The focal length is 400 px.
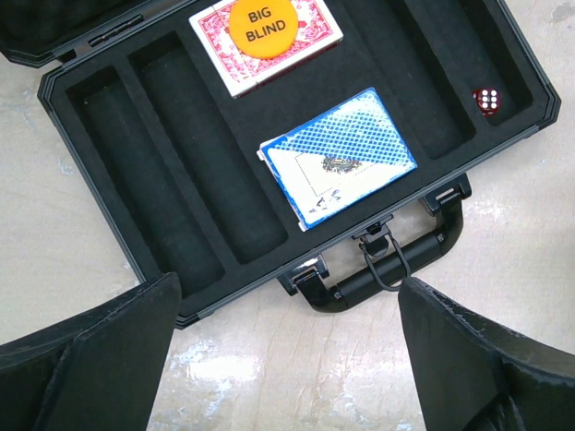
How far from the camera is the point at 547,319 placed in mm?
331

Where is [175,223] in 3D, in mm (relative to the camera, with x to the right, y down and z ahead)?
(-86, 6, 312)

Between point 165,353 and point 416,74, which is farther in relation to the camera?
point 416,74

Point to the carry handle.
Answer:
[383,271]

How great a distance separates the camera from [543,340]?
1.086ft

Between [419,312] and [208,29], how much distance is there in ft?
0.824

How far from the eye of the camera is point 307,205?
276 mm

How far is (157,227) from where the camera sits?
12.33 inches

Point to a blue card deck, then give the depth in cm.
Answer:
(340, 155), 27.6 cm

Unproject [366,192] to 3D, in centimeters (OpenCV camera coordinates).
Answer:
(5.6, -1.6, 27.5)

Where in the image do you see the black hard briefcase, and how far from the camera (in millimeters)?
(190, 170), 301 millimeters

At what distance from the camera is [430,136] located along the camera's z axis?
30.6 centimetres

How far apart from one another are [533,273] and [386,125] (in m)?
0.192

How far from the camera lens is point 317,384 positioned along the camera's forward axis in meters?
0.338

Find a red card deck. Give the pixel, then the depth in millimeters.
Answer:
[221, 71], 285 millimeters

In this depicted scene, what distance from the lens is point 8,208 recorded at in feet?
1.150

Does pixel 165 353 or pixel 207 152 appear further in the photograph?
pixel 207 152

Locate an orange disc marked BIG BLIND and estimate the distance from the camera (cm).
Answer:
(261, 24), 28.1 cm

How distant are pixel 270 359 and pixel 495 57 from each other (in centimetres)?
30.5

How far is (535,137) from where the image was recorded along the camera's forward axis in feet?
1.097

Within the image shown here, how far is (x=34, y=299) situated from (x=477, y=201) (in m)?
0.389

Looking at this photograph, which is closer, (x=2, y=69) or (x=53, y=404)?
(x=53, y=404)
